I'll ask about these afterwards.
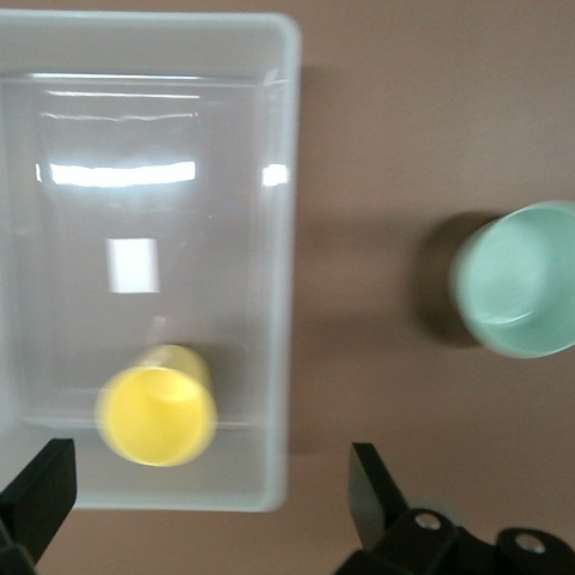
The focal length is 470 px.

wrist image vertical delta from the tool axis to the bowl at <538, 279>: Up: 0.05 m.
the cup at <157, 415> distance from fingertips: 0.22 m.
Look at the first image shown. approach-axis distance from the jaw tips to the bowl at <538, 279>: 0.24 m.
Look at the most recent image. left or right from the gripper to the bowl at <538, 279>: Right.
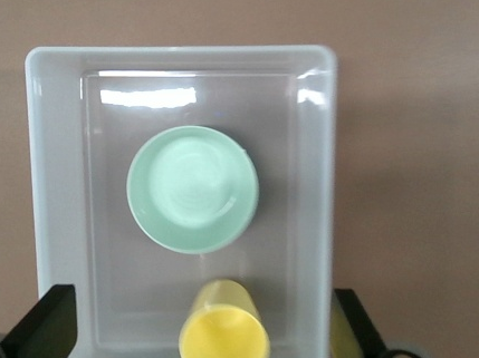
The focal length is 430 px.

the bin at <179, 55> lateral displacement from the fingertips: Left: 0.03 m.
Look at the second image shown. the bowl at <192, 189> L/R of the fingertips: Left.
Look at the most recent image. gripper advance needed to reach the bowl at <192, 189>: 0.29 m.
